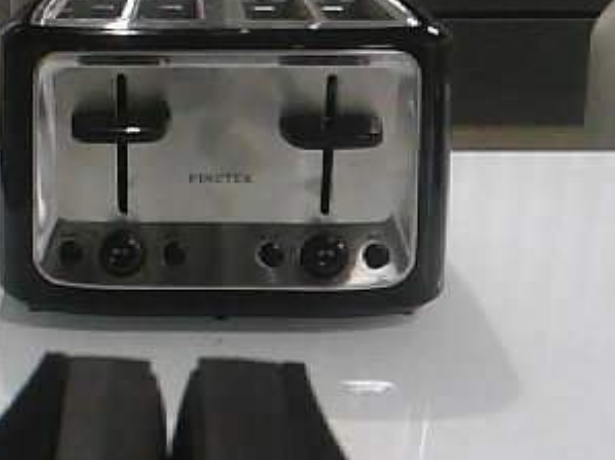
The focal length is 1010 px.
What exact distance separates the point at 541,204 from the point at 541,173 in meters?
0.084

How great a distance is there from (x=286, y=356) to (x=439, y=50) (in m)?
0.188

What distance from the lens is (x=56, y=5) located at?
60.7 cm

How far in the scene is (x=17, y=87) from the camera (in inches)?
21.32

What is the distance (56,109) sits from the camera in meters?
0.544

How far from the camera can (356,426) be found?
0.507 m

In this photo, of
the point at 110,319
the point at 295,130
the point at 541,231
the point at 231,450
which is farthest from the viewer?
the point at 541,231

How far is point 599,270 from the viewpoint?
71.8 centimetres

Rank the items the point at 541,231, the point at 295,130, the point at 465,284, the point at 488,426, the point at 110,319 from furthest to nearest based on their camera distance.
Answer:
the point at 541,231
the point at 465,284
the point at 110,319
the point at 295,130
the point at 488,426

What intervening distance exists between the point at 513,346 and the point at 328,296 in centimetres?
10.8

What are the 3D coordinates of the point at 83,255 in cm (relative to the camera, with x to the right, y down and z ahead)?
(-12.9, 1.5, 57.3)

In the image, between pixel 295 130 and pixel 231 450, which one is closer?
pixel 231 450

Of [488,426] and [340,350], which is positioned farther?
[340,350]

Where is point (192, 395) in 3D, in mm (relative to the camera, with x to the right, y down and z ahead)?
(-12, 18, 109)

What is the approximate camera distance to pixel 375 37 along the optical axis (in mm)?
551

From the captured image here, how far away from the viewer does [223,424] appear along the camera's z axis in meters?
0.102

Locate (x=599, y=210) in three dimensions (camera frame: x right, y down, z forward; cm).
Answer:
(22.7, -1.6, 83.4)

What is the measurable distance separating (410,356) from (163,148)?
18.1 centimetres

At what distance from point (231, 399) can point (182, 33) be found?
1.499 ft

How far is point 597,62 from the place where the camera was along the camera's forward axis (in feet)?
5.656

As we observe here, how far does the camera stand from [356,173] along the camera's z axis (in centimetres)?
57.4

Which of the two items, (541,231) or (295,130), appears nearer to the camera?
(295,130)

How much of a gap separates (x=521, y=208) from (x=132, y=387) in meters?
0.749
